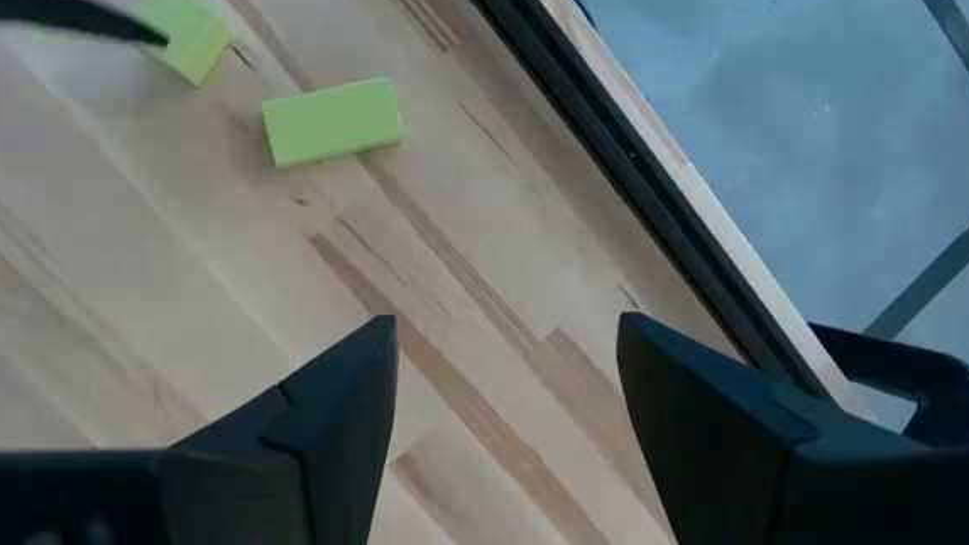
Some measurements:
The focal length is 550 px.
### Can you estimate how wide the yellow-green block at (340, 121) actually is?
3.0 centimetres or so.

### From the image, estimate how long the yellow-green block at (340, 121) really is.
Around 6.0 centimetres, longest side.

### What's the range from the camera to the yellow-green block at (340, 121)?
That's 25.4 centimetres.

